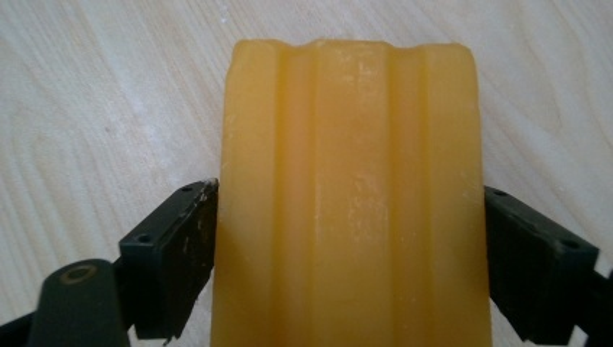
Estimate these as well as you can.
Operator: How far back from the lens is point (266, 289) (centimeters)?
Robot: About 7.3 centimeters.
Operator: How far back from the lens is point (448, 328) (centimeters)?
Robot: About 7.2 centimeters.
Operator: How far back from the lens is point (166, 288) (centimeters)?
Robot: About 6.5 centimeters.
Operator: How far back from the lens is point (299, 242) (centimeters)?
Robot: About 7.4 centimeters.
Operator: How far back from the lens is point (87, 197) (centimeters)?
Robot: About 11.4 centimeters.
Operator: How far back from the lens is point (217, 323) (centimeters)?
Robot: About 7.3 centimeters.
